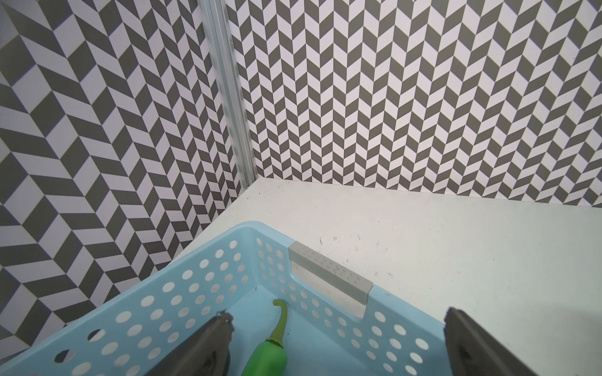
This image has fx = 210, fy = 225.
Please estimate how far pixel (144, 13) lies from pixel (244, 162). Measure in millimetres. 285 mm
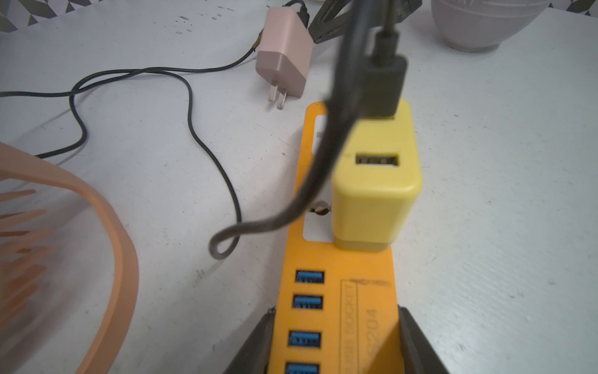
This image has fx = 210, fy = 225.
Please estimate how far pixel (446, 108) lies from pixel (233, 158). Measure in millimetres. 189 mm
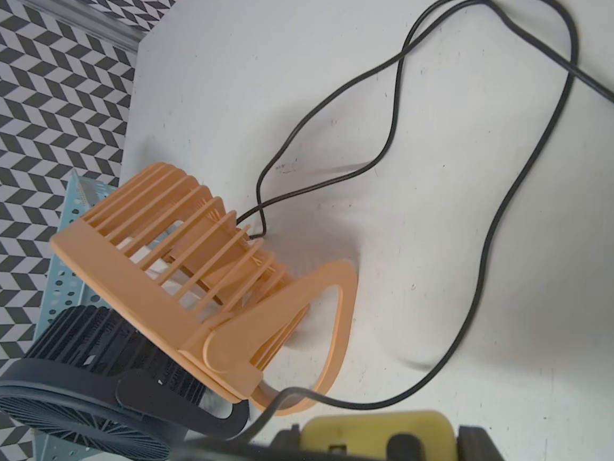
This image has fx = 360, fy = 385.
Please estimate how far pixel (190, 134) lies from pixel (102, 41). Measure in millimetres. 364 mm
